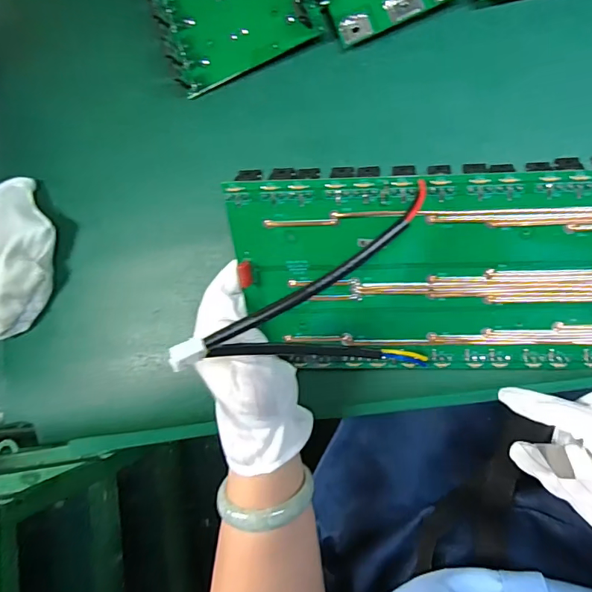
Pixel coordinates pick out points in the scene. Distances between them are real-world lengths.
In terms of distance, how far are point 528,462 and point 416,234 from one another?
0.159 meters

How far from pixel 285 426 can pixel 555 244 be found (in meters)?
0.215

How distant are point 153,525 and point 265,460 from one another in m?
0.444

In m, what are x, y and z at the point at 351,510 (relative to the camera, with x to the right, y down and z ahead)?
(0.061, 0.205, 0.462)

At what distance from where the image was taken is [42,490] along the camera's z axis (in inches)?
19.23

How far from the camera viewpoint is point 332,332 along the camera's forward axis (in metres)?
0.322

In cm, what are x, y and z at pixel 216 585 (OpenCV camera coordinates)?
(-5.0, 20.6, 37.2)

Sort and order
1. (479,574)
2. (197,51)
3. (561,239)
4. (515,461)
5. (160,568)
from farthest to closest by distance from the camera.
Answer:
(160,568), (197,51), (479,574), (515,461), (561,239)

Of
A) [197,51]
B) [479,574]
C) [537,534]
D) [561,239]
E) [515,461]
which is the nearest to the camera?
[561,239]

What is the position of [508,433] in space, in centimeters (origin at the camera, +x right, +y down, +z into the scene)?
(19.4, 12.3, 39.1)

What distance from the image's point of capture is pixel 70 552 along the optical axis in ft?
1.898

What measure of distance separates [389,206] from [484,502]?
0.905 feet

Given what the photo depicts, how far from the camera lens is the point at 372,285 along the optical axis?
29.2 cm

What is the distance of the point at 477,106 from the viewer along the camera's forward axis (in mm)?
328

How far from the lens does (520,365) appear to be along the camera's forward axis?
294mm

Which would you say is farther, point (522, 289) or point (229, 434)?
point (229, 434)

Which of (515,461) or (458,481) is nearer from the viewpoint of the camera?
(515,461)

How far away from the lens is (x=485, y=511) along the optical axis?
372 millimetres

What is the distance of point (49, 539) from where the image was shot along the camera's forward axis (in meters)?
0.573

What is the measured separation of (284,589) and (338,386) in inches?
5.46

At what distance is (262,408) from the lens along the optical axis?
297 mm

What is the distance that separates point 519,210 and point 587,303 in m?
0.082

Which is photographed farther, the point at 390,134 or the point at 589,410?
the point at 390,134
